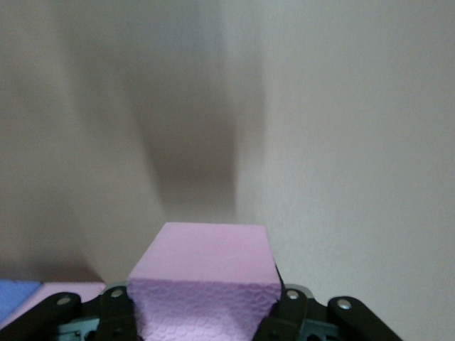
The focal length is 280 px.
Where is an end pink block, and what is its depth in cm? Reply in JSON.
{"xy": [204, 283], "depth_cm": 10.6}
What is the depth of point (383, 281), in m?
0.26
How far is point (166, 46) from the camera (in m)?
0.20
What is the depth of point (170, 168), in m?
0.23
